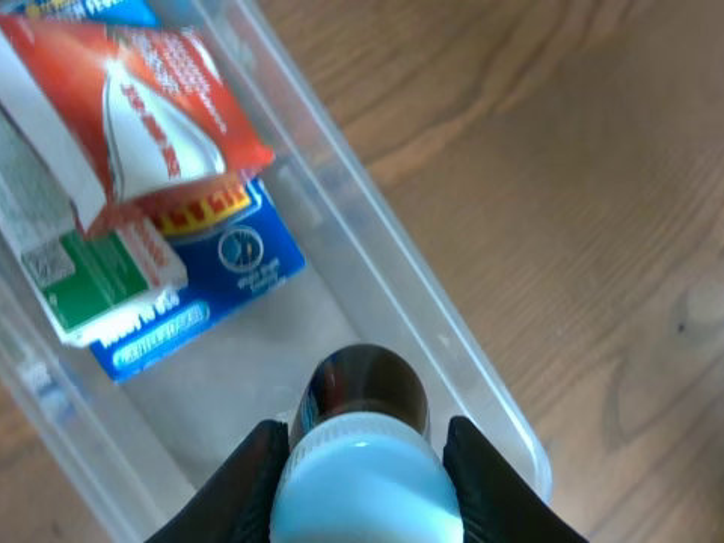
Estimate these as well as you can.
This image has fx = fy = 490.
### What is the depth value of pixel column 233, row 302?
About 22.3 cm from the camera.

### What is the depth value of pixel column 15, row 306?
About 22.3 cm from the camera.

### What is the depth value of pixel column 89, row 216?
About 16.0 cm from the camera.

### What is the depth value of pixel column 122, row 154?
About 15.8 cm from the camera.

